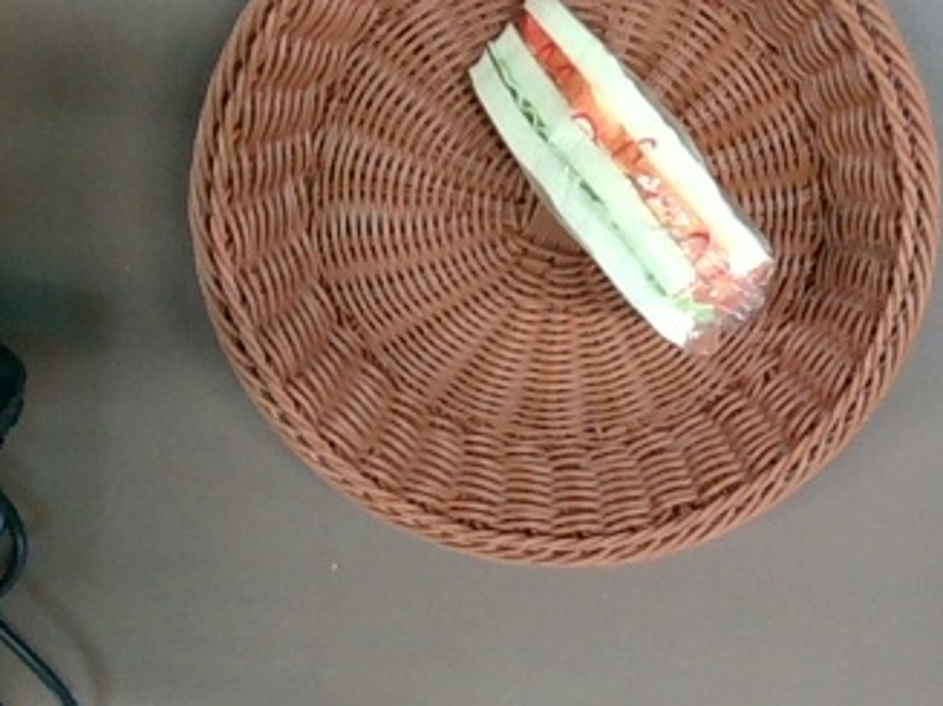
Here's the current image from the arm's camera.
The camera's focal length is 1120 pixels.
Q1. In terms of actual size, which is smaller: the round reddish-brown wicker basket at 335,344 or the sandwich?
A1. The sandwich.

Q2. For a robot that picked up the sandwich, which way would it carry it to reach the round reddish-brown wicker basket at 335,344, left or right in the frame?
A2. Left.

Q3. Up or down in the image: which way must the sandwich move to reach the round reddish-brown wicker basket at 335,344?
A3. Down.

